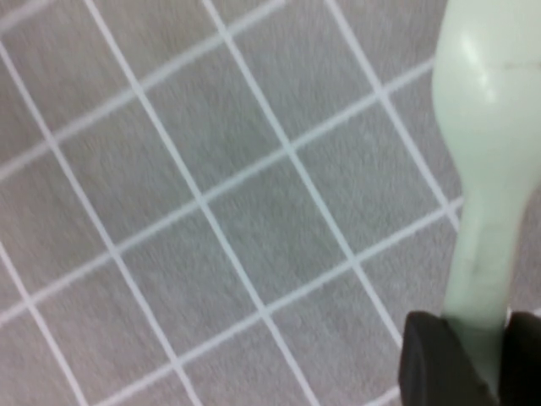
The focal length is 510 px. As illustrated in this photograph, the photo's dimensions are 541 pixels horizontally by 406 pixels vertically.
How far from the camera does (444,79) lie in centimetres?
10.3

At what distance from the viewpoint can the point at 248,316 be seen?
0.198m

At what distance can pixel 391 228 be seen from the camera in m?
0.198

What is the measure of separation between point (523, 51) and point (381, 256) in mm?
110

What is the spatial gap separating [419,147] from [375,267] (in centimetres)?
4.9

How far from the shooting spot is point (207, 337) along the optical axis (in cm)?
19.9

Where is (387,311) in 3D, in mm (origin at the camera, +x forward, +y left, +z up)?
(194, -45, -37)

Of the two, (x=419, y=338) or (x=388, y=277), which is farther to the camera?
(x=388, y=277)

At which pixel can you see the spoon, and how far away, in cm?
(486, 168), 10.5 cm

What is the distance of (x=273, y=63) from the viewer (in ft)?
0.662

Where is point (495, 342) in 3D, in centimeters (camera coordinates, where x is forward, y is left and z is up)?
(11.0, -4.8, -2.7)

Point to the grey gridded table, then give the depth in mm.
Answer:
(211, 211), 204 mm

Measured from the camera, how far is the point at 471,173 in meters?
0.106

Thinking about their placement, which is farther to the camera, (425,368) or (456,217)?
(456,217)

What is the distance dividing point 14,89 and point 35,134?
0.021m

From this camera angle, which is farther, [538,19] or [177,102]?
[177,102]

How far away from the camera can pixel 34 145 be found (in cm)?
21.0

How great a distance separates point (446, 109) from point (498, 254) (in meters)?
0.033

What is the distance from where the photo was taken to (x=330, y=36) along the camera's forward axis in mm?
200
